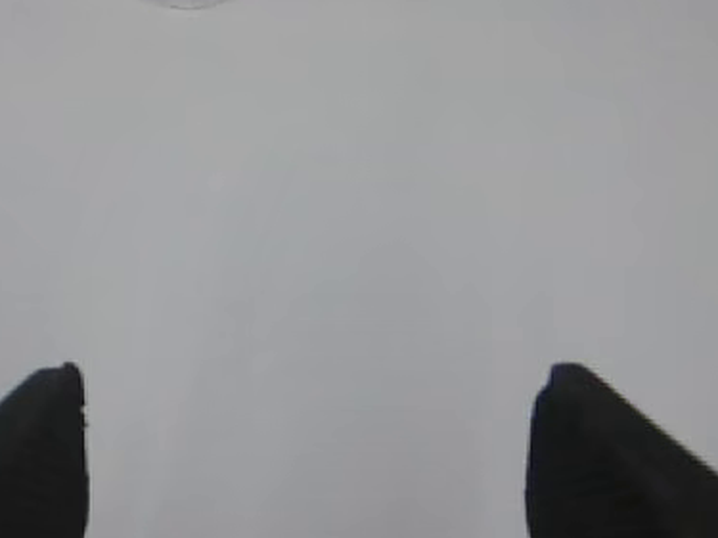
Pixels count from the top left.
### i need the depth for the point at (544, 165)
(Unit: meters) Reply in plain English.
The estimated depth of the point at (544, 165) from the camera is 0.442 meters.

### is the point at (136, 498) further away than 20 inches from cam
Nope

